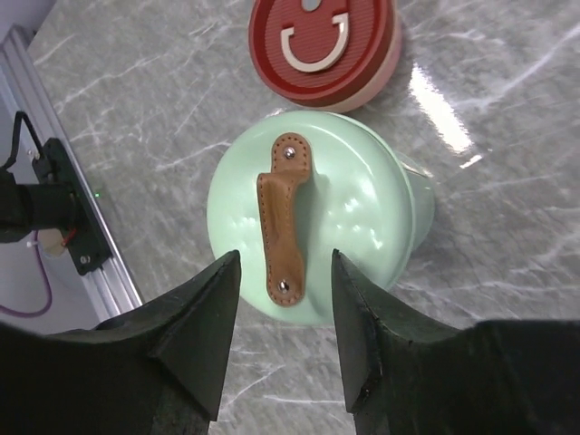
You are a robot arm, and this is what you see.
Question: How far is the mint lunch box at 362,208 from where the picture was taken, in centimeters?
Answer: Its depth is about 15.7 cm.

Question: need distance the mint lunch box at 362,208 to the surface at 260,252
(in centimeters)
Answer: Around 5.7 cm.

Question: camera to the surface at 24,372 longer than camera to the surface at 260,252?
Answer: no

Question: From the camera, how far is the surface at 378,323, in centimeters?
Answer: Approximately 7.5 cm.

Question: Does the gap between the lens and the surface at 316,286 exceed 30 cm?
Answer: no

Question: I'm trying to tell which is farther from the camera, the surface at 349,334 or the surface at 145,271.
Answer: Looks like the surface at 145,271.

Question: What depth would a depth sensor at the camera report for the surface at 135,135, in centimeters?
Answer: Somewhere near 45.0 cm.

